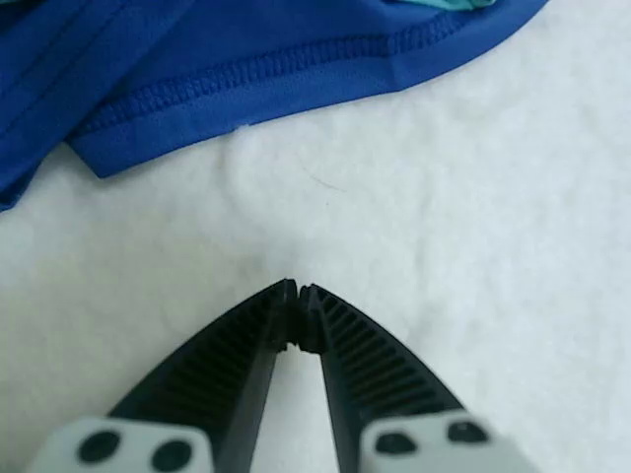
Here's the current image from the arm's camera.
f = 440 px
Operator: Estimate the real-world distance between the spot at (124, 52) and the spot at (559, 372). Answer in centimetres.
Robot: Approx. 17.6 cm.
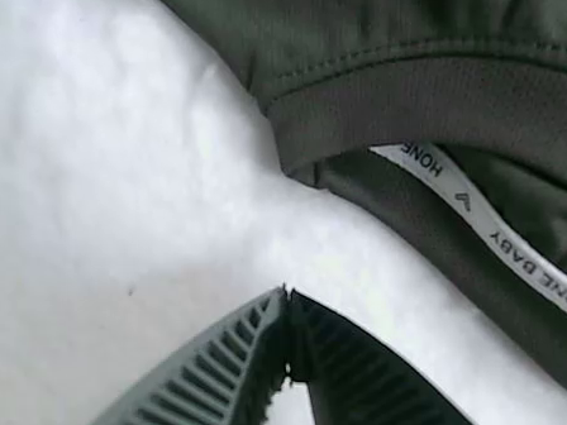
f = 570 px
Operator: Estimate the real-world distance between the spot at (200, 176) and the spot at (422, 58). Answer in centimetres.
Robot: Approx. 6.1 cm.
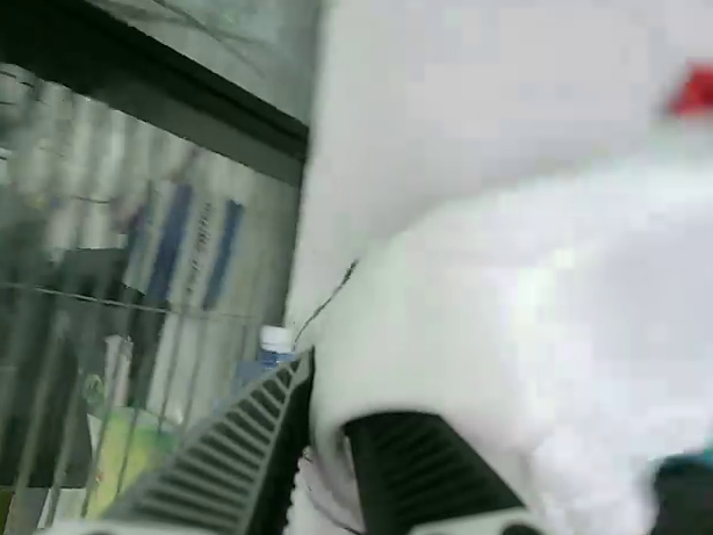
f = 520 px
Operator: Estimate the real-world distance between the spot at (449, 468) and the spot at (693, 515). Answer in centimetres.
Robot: Approx. 18.5 cm.
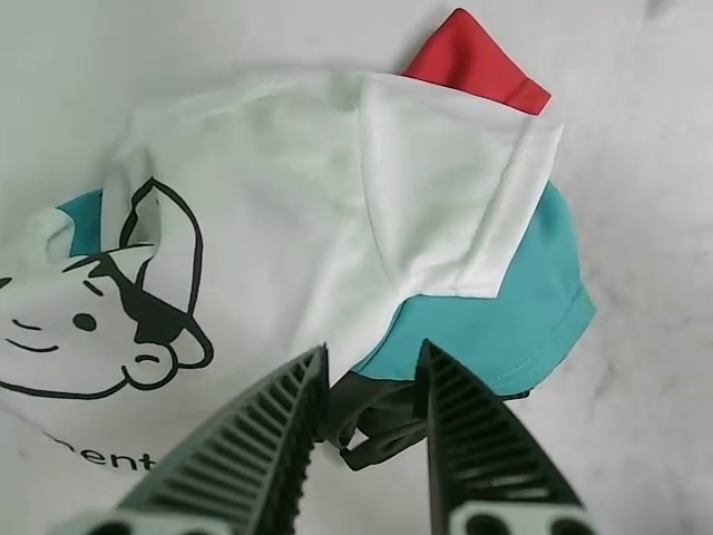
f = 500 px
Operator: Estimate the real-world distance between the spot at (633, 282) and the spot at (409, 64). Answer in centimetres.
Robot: Approx. 17.2 cm.
